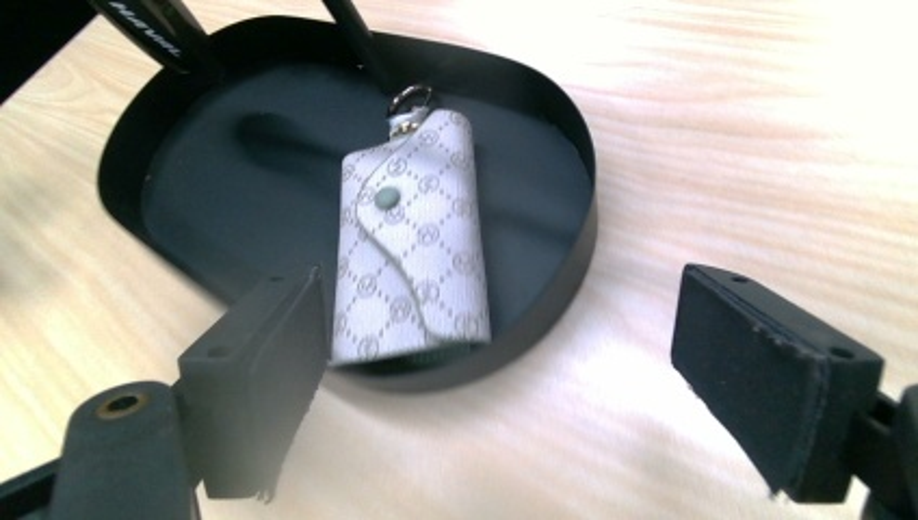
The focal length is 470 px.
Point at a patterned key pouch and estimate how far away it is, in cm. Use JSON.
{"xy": [412, 239], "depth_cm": 18.1}
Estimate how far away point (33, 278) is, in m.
0.287
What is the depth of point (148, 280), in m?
0.255
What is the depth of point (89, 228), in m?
0.293
